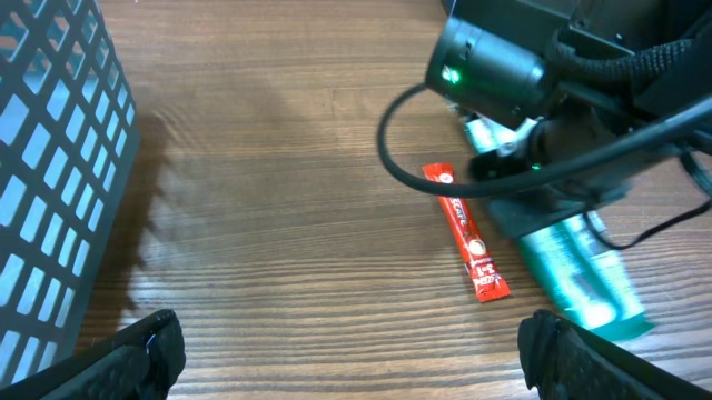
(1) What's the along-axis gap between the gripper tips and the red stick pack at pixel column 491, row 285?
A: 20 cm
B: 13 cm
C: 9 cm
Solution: A
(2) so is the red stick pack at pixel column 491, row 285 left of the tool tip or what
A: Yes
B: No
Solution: B
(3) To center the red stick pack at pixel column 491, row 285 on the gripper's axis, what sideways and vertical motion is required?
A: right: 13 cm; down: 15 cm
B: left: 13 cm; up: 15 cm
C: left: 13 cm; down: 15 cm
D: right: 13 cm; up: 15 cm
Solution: A
